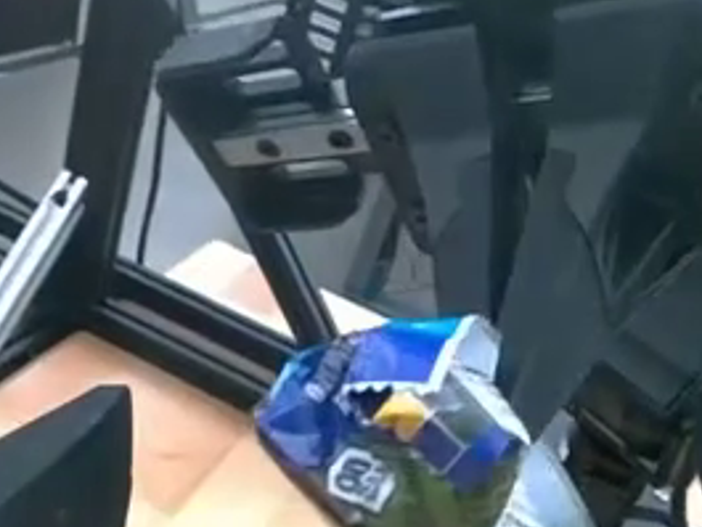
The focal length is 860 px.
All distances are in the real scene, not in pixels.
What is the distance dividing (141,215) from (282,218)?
0.44m

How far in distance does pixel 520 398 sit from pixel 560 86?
57 millimetres

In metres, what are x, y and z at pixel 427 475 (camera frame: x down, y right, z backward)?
(0.024, 0.009, -0.095)

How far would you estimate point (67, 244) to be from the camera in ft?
1.82

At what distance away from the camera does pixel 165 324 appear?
1.949 ft

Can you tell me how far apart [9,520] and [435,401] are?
0.04 metres

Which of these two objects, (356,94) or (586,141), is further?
(356,94)

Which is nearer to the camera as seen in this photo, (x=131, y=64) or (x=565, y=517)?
(x=565, y=517)

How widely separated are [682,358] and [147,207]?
0.39 metres

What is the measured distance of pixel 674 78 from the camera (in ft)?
0.50

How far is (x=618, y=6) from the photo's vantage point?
0.15 m

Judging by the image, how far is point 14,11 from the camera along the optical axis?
315.6 centimetres

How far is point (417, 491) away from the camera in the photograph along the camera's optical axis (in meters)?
0.10

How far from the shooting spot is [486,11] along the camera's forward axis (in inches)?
6.98

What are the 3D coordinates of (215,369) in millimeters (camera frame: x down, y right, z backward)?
(70, -89, -565)

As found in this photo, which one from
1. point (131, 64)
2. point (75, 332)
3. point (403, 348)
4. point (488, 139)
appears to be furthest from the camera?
point (75, 332)

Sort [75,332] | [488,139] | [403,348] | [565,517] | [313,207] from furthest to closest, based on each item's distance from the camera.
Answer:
[75,332] > [313,207] > [488,139] > [565,517] > [403,348]

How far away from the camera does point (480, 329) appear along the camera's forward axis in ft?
0.35

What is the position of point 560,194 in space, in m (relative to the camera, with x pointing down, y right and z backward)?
(-0.011, 0.035, -0.146)

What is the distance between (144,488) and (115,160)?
0.662 feet

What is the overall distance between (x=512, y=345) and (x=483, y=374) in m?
0.04

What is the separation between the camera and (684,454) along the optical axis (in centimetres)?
47.0

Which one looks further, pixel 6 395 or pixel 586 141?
pixel 6 395
